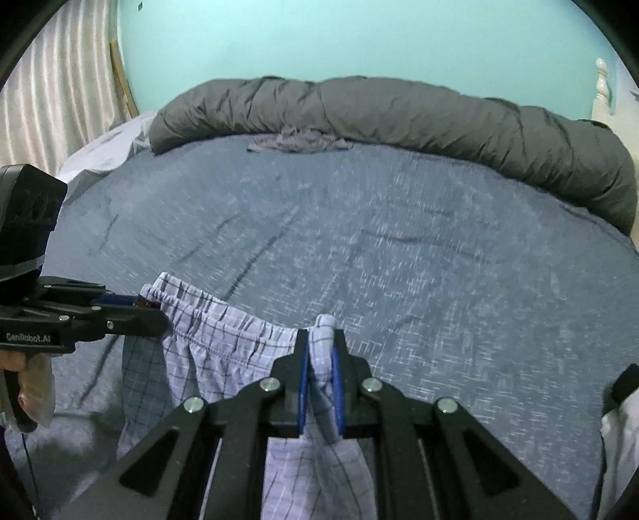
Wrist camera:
If I'm looking through this camera, how far away is the checked shorts at pixel x=224, y=340? (Unit: centimeters) Answer in JSON.
Answer: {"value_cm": 12.5}
Distance from camera: which is greater, point x=331, y=347 or the bed at pixel x=399, y=248? Answer in JSON.
Answer: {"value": "bed at pixel x=399, y=248"}
Find the distance between point x=242, y=110 and the camera. (Unit: centimeters) Answer in JSON.
Answer: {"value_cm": 62.0}
Work out how much farther point x=493, y=233 lies from the camera than point x=524, y=359 does. (Unit: centimeters) Answer in JSON.
Answer: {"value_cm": 12.8}
Depth of point x=271, y=257 from the viewer? (Unit: centimeters) Answer in JSON.
Answer: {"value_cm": 30.8}
How far away does point x=495, y=267 sit from the point where this was shot? (Unit: centimeters) Answer in JSON.
Answer: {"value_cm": 26.5}
Report the depth value at point x=486, y=356. (Unit: centimeters) Answer in JSON.
Answer: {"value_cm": 19.2}
Roughly how far is point x=493, y=233 from the checked shorts at pixel x=224, y=340 in the actual scene? (Unit: centimeters) Answer in JSON.
Answer: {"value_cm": 38.2}
